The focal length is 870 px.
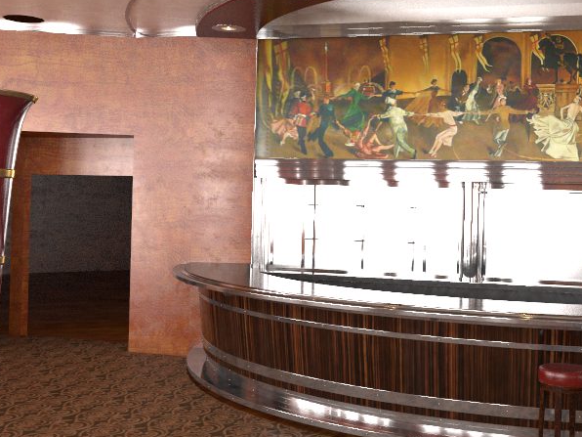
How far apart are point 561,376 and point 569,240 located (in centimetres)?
383

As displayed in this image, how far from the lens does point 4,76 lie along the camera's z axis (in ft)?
32.0

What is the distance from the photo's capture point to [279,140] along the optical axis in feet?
31.6

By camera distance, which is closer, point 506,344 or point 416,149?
point 506,344

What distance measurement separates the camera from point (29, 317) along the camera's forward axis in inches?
510

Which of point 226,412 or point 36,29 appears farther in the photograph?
point 36,29

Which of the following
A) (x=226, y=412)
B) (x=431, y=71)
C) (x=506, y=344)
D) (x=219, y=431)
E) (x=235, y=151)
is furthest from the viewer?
(x=235, y=151)

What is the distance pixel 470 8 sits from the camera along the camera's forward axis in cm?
884

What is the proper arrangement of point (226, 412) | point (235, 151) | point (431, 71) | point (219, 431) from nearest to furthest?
point (219, 431), point (226, 412), point (431, 71), point (235, 151)

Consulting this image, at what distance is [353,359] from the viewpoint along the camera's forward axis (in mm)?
6538

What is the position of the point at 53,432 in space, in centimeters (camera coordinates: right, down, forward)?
(-175, 158, 656)

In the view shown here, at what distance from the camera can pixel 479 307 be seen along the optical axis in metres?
6.02

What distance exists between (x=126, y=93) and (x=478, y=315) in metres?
5.57

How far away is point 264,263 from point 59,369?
248cm

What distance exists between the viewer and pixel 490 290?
864 cm

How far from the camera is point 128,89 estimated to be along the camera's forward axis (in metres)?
9.91

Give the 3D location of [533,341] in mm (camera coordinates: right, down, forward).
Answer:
(1669, 847, 5882)

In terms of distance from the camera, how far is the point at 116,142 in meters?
10.5

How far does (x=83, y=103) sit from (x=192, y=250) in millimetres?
2067

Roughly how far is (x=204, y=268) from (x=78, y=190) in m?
12.6

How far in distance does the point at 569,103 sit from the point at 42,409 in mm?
5706

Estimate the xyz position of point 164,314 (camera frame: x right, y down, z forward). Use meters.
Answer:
(-1.41, 1.07, 9.83)

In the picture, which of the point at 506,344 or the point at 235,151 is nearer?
the point at 506,344
